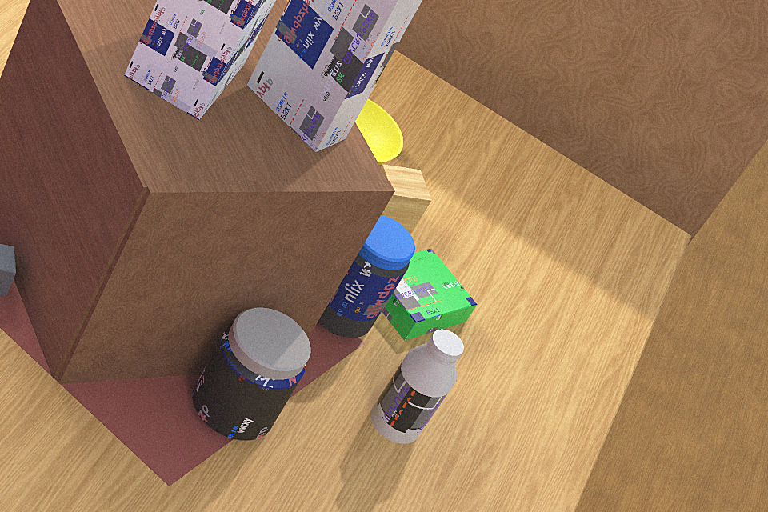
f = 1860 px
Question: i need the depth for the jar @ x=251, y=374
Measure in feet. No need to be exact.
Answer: 5 feet.

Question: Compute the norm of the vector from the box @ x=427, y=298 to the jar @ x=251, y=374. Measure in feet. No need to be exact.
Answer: 1 foot.

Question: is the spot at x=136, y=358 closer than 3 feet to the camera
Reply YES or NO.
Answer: NO.

